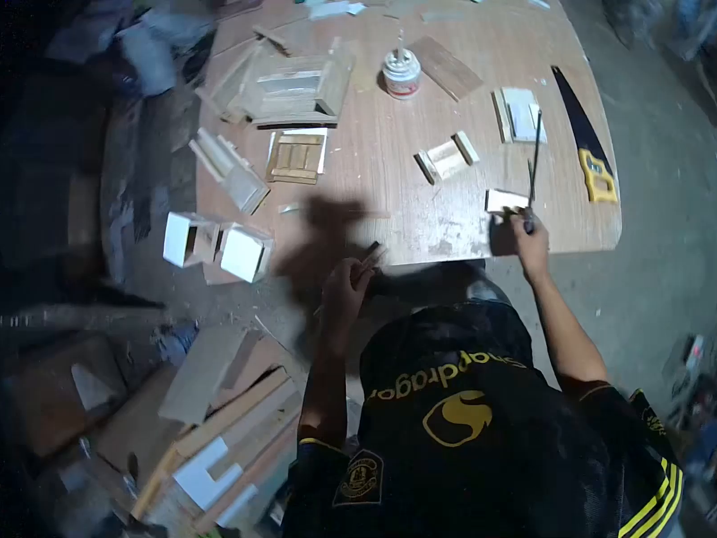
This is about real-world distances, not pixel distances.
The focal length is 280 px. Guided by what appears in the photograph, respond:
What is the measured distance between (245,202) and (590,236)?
870mm

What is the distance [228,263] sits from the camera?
2.090 ft

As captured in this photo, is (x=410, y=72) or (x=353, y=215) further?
(x=353, y=215)

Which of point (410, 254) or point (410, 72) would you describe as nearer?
point (410, 72)

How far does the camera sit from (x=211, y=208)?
72.0 cm

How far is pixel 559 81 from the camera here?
0.467 m

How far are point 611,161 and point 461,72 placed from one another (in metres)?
0.472

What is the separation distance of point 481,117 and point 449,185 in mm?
198

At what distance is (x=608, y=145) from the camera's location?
1.502 ft

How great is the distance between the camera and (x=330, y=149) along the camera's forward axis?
622mm

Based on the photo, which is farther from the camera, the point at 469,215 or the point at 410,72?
the point at 469,215

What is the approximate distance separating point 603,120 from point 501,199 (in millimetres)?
444

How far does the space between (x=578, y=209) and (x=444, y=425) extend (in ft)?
2.036

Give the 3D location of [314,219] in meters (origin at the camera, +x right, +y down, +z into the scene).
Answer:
(-0.109, -0.119, 0.658)

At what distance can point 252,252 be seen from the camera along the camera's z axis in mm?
611

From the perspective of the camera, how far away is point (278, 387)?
4.866 feet

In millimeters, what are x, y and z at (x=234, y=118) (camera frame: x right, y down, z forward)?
(-371, -430, 652)

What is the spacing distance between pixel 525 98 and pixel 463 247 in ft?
1.351

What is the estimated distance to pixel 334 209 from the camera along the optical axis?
643 mm

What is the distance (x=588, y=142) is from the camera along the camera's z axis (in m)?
0.475

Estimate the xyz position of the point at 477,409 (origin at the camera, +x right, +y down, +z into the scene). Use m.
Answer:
(0.123, 0.151, 0.246)
